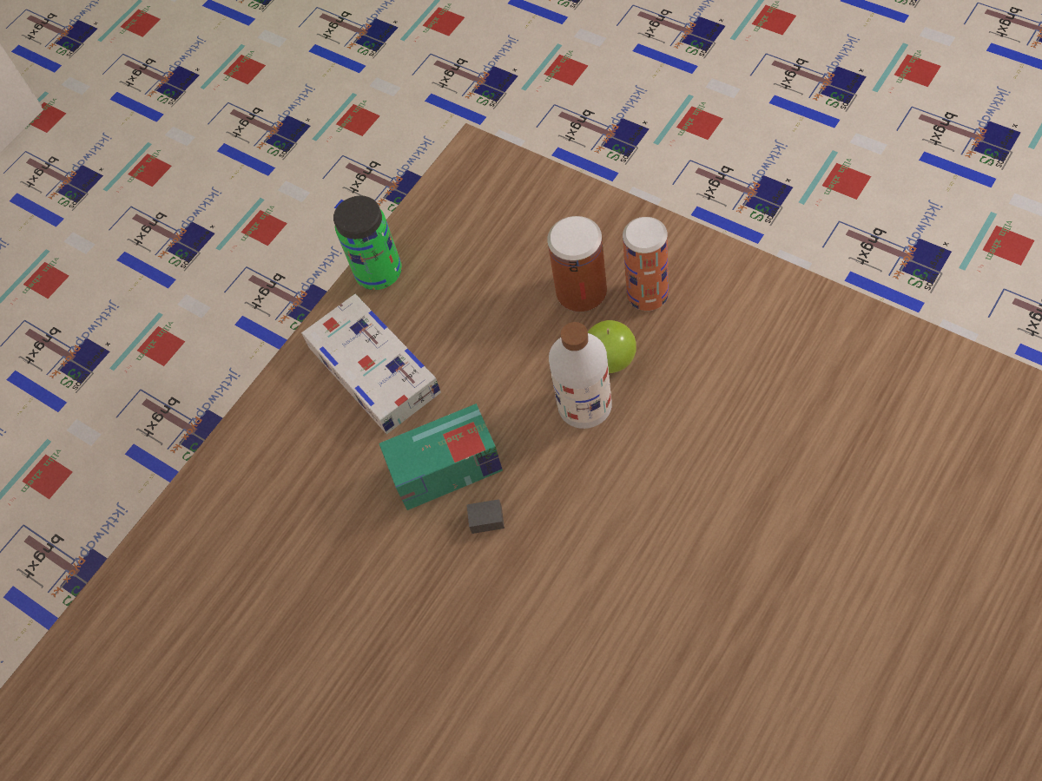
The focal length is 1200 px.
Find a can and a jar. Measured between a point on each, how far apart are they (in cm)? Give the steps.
Can: pixel (577, 263), depth ≈ 144.2 cm
Jar: pixel (367, 242), depth ≈ 150.0 cm
Offset in the image plane ≈ 26.2 cm
Depth offset = 150.0 - 144.2 = 5.8 cm
Total distance = √(offset in the image plane² + depth offset²) = √(26.2² + 5.8²) = 26.8 cm
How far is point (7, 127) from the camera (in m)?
2.65
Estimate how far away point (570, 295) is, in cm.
150.5
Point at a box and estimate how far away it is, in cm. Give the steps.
Location: (372, 363)
Opposite edges: (344, 386), (397, 338)
Apparent size = √((397 - 344)² + (386 - 338)²) = 72 px
Actual size ≈ 9.1 cm
Depth = focal length × actual size / apparent size = 1200 × 9.1 / 72 = 151.7 cm
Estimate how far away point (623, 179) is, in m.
2.43
